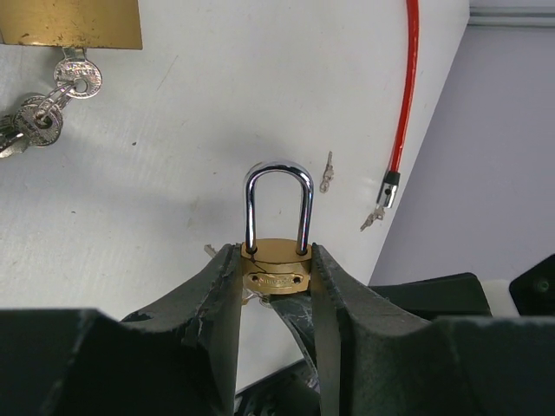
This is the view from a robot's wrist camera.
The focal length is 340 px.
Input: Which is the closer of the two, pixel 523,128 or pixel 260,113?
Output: Pixel 260,113.
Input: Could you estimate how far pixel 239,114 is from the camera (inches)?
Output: ~9.8 inches.
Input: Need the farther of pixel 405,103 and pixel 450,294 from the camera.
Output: Pixel 405,103.
